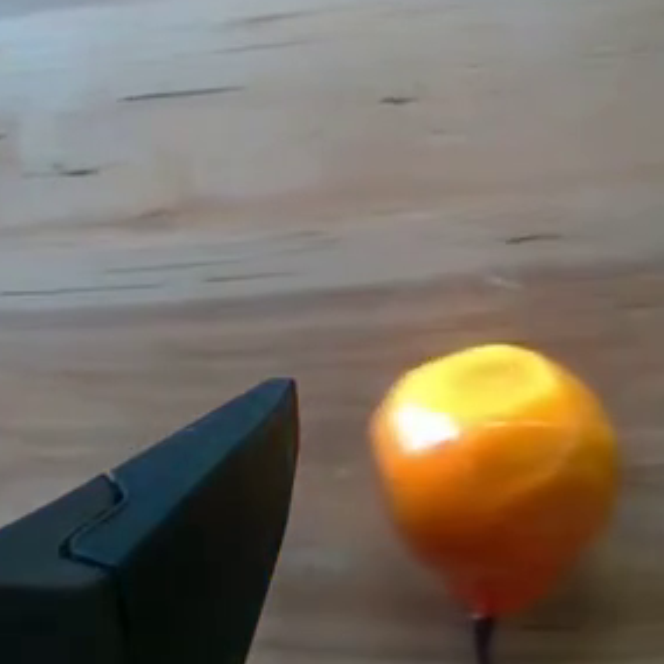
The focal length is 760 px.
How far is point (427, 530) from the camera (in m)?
0.093
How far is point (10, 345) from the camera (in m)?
0.129
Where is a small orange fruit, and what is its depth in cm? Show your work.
Location: (497, 481)
Endpoints: (409, 371), (580, 556)
Size in the image = sqrt((580 - 409)^2 + (556 - 371)^2) = 252 px
True size: about 3.2 cm
Distance = focal length * true size / size in the image = 760 * 3.2 / 252 = 9.7 cm
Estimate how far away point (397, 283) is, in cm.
12.5
